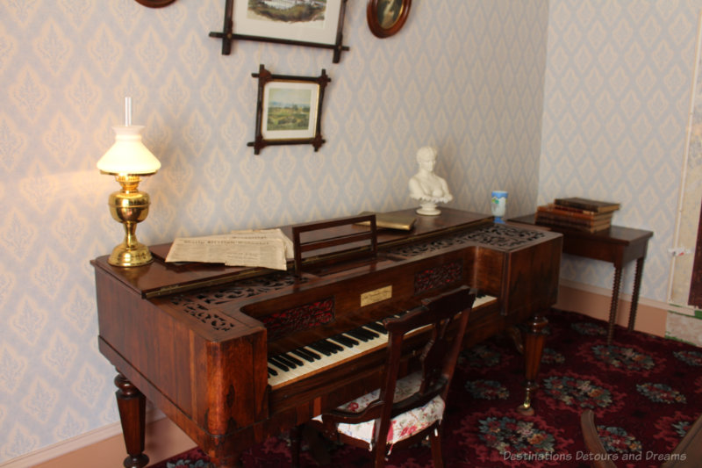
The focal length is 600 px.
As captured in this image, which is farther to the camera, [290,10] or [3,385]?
[290,10]

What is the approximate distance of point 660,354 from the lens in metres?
3.74

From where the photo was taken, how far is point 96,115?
2.26 m

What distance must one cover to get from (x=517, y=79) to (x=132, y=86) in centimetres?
274

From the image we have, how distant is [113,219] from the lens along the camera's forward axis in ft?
7.73

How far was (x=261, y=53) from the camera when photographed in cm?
266

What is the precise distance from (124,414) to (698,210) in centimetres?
354

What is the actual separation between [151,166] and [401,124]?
168cm

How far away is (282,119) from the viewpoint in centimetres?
277

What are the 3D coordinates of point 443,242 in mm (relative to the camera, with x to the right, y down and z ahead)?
(434, 41, 2795)

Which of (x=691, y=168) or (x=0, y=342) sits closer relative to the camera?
(x=0, y=342)

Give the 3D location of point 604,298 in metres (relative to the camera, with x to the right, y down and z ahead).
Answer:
(1.82, 0.46, 4.29)

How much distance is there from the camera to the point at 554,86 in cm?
440

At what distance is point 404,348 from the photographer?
2203 millimetres

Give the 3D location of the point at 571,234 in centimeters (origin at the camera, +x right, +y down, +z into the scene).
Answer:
(146, 1, 396)

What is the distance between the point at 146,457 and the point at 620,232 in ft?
10.5

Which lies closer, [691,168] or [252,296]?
[252,296]

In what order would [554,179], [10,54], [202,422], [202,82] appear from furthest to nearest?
[554,179] → [202,82] → [10,54] → [202,422]

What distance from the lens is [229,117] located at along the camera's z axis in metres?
2.62

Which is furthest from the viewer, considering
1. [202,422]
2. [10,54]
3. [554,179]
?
[554,179]

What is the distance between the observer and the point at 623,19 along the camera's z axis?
4.01 metres

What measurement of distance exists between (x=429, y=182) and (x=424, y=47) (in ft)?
2.66

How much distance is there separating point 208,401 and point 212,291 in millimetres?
459
